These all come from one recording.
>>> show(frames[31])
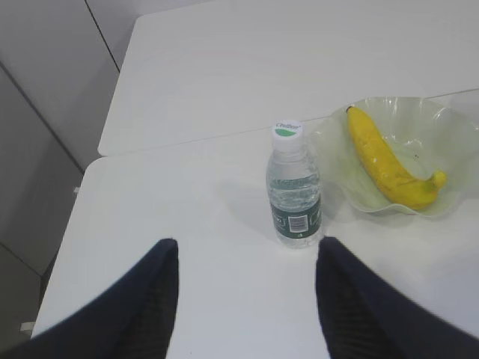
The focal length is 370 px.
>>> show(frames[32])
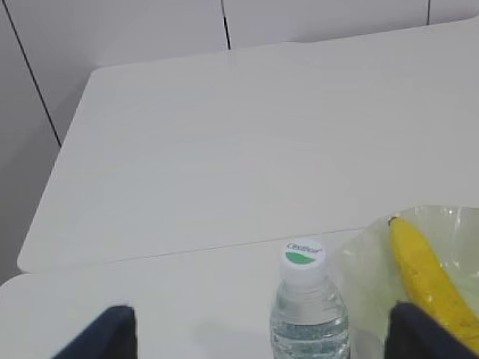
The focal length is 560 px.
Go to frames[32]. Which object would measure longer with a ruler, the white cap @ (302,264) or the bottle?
bottle

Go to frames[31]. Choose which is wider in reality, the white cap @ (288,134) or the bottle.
bottle

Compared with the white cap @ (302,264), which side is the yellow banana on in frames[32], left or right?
right

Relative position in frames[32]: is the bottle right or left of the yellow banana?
left

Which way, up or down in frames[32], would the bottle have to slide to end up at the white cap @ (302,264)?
up

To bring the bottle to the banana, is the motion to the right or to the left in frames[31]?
right

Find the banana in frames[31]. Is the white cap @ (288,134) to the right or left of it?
left

